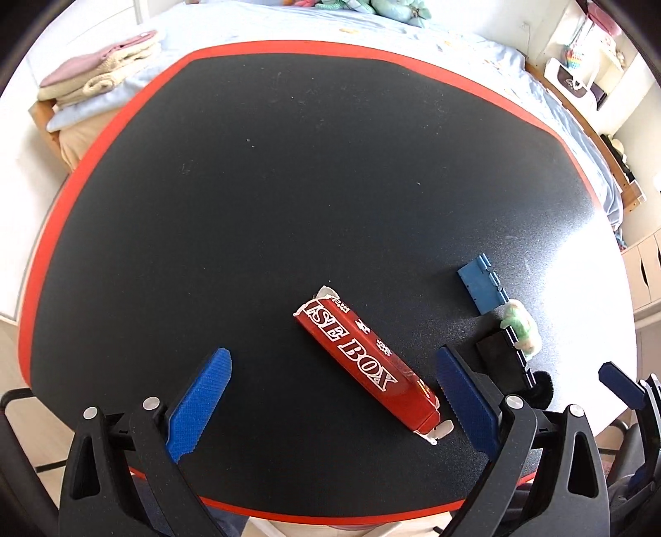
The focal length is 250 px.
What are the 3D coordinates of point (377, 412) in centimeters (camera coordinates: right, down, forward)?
(2.1, 6.5, 11.1)

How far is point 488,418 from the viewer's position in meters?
0.062

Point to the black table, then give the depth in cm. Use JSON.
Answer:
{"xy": [288, 165], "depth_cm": 15.7}

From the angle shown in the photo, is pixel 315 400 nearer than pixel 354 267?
Yes

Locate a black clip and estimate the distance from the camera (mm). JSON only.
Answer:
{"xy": [500, 359], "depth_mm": 115}

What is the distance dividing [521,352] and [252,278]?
15.0 cm

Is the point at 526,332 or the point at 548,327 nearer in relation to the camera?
the point at 526,332

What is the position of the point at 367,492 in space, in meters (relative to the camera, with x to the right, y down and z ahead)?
(0.017, 0.108, 0.095)

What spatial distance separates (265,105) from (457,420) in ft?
0.896

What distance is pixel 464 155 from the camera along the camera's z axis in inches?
7.37

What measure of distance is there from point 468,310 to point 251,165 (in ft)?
0.549

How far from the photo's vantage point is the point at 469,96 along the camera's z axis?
0.247 metres

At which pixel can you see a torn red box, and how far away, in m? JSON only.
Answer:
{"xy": [364, 364], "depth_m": 0.104}

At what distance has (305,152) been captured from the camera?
0.163 metres

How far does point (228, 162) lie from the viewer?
6.04 inches

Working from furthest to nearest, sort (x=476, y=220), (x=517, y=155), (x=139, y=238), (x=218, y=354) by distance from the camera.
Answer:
1. (x=517, y=155)
2. (x=476, y=220)
3. (x=139, y=238)
4. (x=218, y=354)

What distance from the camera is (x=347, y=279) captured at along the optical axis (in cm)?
13.4

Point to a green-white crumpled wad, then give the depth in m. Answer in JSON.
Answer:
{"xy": [520, 326], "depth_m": 0.119}

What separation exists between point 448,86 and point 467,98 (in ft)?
0.105

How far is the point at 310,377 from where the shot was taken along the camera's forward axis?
11.4 cm

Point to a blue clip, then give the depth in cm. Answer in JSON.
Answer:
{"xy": [481, 289], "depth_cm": 13.0}

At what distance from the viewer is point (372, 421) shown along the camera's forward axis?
110mm

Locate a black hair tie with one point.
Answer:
[541,386]
